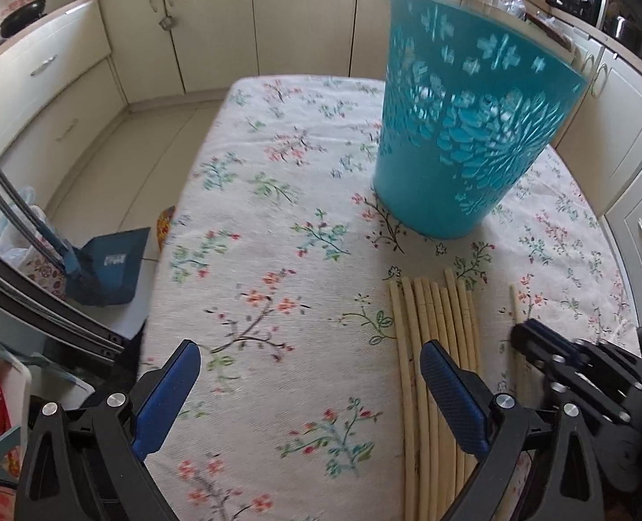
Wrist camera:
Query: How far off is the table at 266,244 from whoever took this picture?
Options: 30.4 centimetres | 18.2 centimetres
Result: 18.2 centimetres
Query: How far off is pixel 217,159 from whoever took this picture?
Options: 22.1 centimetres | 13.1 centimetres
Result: 22.1 centimetres
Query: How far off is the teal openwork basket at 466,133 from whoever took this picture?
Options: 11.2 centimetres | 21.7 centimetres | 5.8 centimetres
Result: 11.2 centimetres
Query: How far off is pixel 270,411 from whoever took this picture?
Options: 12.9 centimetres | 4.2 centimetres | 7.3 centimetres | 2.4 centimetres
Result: 12.9 centimetres
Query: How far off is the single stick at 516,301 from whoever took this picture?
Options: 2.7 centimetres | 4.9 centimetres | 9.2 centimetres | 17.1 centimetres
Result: 17.1 centimetres
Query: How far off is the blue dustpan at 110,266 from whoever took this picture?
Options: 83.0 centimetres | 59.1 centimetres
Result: 59.1 centimetres
